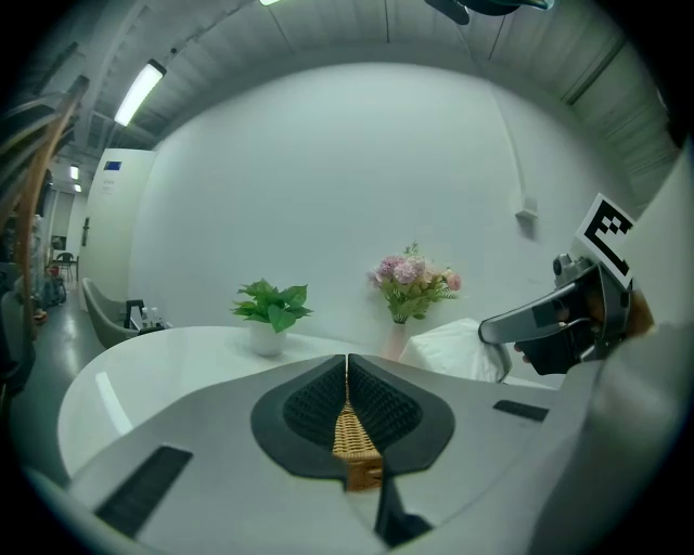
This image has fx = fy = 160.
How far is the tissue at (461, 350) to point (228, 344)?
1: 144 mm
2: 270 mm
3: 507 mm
3
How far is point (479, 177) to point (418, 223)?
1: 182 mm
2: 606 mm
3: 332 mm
3
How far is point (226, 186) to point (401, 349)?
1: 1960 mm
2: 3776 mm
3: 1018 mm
3
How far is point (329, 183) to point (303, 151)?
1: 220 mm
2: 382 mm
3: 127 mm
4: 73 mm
1
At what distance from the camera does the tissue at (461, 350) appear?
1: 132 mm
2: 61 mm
1
